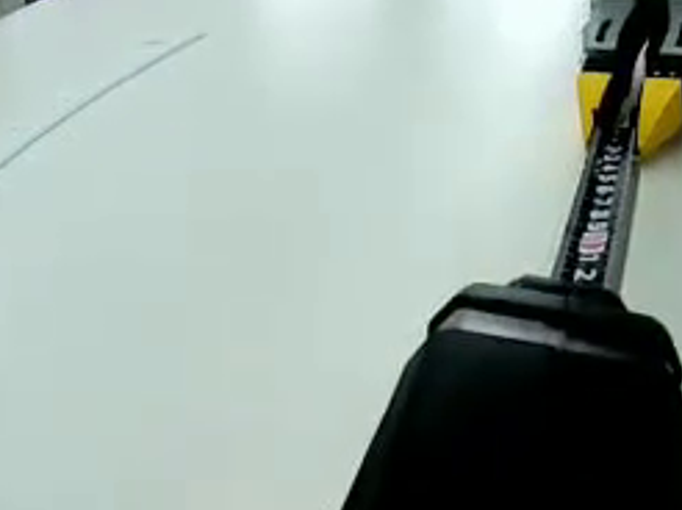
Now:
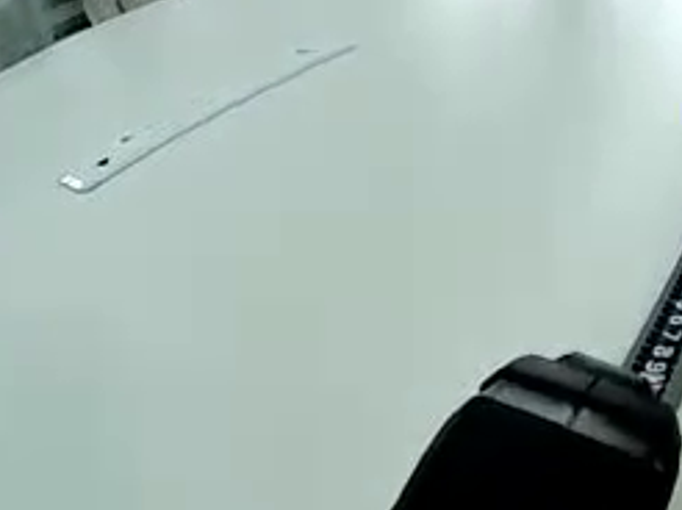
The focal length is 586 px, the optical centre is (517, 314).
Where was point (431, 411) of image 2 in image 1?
[340, 396]
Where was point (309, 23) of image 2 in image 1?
[156, 18]
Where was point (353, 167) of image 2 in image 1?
[216, 151]
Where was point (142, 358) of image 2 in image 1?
[15, 387]
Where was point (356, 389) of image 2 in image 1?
[253, 384]
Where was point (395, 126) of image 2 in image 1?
[255, 106]
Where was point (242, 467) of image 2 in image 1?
[142, 492]
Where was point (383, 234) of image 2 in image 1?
[257, 214]
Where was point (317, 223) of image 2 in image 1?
[184, 212]
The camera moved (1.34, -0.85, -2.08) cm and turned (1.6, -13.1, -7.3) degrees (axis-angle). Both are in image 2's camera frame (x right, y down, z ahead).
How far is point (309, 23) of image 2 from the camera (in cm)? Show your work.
Match in image 1: (156, 18)
Lens distortion: too large to triangulate
Depth ≈ 57.9 cm
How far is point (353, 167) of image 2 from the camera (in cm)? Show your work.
Match in image 1: (216, 151)
Lens distortion: too large to triangulate
Depth ≈ 32.5 cm
